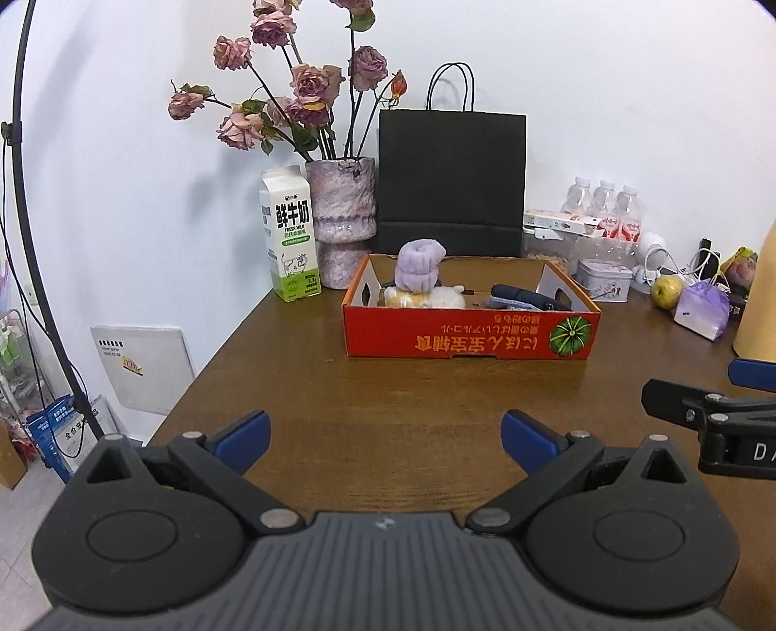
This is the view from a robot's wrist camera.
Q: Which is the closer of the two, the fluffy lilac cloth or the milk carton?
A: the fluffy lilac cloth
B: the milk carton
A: A: the fluffy lilac cloth
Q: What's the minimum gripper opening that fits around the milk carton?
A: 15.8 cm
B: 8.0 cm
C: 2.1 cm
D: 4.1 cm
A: B: 8.0 cm
